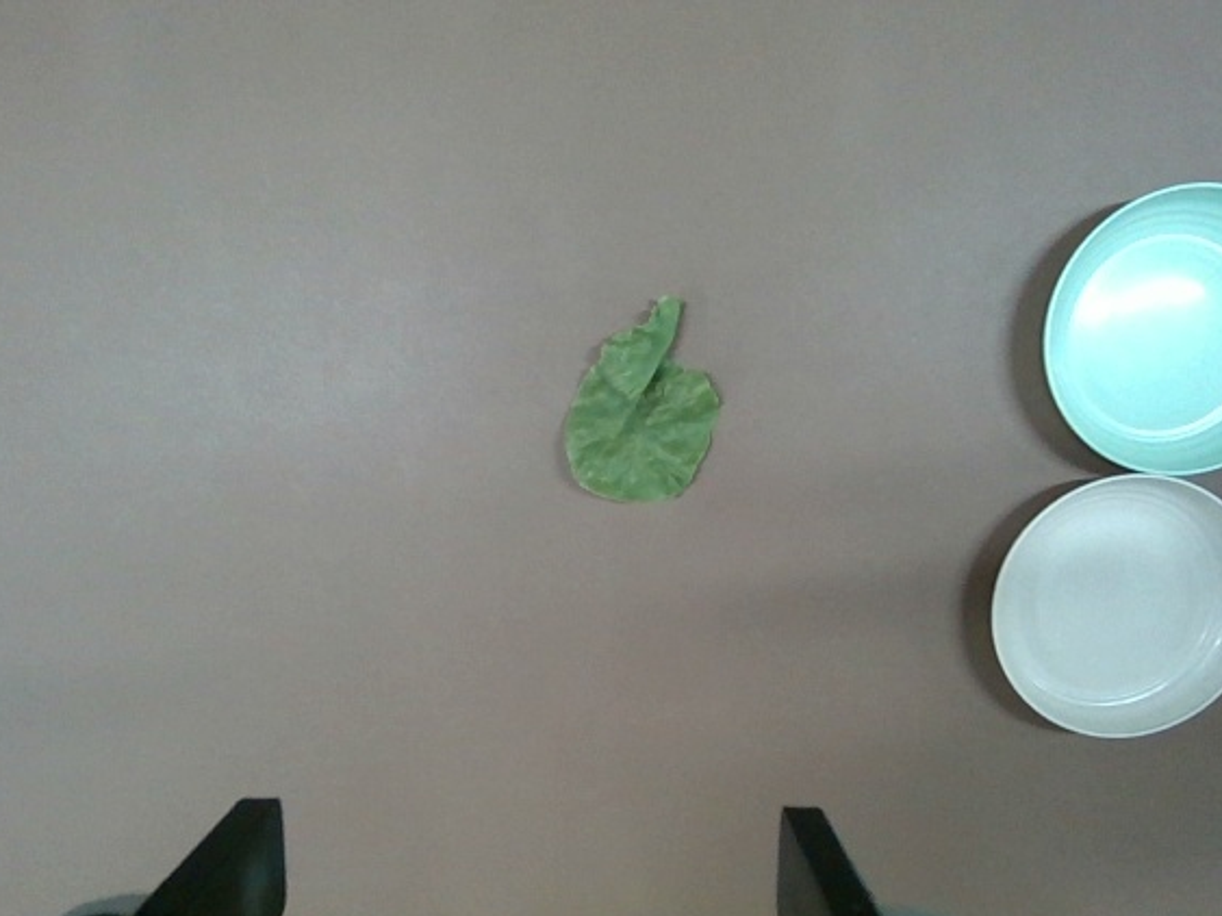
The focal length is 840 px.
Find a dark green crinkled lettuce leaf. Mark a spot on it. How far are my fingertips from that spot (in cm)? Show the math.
Where the fingertips would meet: pixel (533, 848), depth ≈ 16.4 cm
Dark green crinkled lettuce leaf: pixel (637, 409), depth ≈ 61.4 cm
Ahead = object depth - fingertip depth = 61.4 - 16.4 = 45.0 cm
Right of the fingertips ≈ 4.7 cm
Down from the fingertips ≈ -15.1 cm
Straight-line distance = sqrt(ahead^2 + right^2 + down^2) = sqrt(45.0^2 + 4.7^2 + (-15.1)^2) = 47.7 cm
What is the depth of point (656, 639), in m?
0.642
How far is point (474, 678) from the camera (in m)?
0.648
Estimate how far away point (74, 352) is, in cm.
61.5
